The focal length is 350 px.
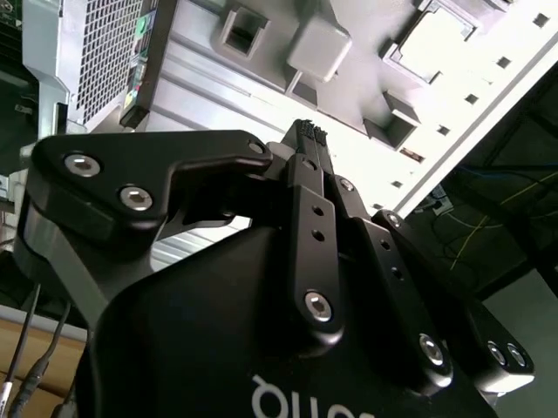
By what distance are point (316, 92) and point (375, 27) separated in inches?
3.00

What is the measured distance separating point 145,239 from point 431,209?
1.516 metres

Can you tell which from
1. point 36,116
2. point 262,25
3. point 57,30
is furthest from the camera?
point 36,116

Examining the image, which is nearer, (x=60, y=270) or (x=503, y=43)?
(x=60, y=270)

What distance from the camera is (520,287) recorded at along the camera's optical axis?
160.8 cm

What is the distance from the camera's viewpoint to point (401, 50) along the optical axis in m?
0.302

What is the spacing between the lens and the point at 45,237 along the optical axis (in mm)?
77

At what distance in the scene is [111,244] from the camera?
7.3 centimetres

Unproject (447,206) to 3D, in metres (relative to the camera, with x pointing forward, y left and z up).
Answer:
(1.418, -0.703, 0.004)

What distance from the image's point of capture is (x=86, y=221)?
0.071 meters

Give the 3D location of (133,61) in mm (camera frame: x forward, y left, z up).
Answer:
(290, 121, 124)

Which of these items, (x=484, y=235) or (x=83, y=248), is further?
(x=484, y=235)

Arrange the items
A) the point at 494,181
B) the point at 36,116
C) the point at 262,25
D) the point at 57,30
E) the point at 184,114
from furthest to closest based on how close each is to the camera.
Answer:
the point at 494,181 → the point at 184,114 → the point at 36,116 → the point at 262,25 → the point at 57,30

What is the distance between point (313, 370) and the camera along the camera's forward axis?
0.067 meters

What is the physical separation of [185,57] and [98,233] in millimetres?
307

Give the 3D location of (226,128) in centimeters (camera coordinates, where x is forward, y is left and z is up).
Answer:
(37.9, 5.6, 8.7)

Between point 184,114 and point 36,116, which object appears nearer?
point 36,116

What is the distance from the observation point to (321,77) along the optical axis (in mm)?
198

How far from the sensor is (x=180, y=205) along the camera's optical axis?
10.3 centimetres

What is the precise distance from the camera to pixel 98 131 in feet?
0.936

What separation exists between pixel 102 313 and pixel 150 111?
0.333 meters

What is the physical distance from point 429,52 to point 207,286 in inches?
12.38
